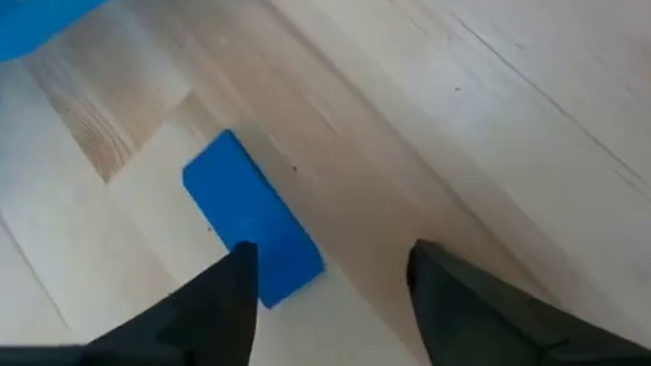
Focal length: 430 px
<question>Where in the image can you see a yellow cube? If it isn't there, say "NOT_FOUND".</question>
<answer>NOT_FOUND</answer>
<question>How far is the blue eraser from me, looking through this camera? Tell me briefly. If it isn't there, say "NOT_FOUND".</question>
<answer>Roughly 0.118 m.</answer>
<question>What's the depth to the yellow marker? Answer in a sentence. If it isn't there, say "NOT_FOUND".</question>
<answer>NOT_FOUND</answer>
